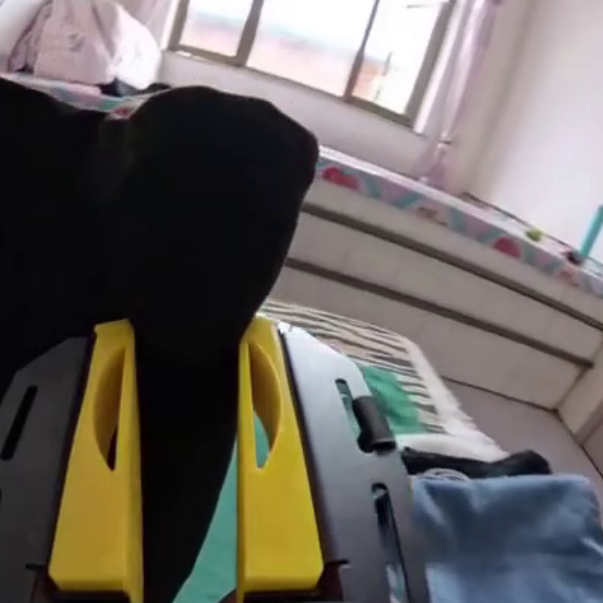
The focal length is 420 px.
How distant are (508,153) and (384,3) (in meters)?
1.612

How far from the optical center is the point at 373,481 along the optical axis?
0.254 ft

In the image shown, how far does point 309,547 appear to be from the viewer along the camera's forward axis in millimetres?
63

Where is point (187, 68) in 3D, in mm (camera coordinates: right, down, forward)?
(-860, -1942, 3167)

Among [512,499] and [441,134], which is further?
[441,134]

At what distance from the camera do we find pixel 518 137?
313.7 cm

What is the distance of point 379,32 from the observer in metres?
3.336

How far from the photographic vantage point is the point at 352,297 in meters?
1.815

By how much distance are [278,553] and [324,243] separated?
5.467 ft

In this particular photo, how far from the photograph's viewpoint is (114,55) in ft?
7.233

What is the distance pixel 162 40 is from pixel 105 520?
3860mm

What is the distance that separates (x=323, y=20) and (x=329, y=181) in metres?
2.543

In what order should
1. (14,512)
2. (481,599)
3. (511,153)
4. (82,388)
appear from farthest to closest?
(511,153) → (481,599) → (82,388) → (14,512)

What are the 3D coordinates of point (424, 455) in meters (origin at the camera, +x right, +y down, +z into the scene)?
(0.185, 0.215, 0.589)

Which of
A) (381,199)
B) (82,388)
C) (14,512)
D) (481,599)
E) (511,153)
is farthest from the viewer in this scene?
(511,153)

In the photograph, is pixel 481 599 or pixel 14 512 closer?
pixel 14 512

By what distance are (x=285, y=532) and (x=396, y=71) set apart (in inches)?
161.35

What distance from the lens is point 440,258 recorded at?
1787 millimetres

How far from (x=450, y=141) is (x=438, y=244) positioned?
2213 millimetres

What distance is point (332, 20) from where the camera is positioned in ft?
10.688

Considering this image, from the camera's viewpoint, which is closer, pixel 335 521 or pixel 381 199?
pixel 335 521

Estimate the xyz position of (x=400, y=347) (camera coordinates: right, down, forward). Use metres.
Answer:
(0.267, 0.119, 1.137)

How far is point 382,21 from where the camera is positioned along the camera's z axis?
129.61 inches
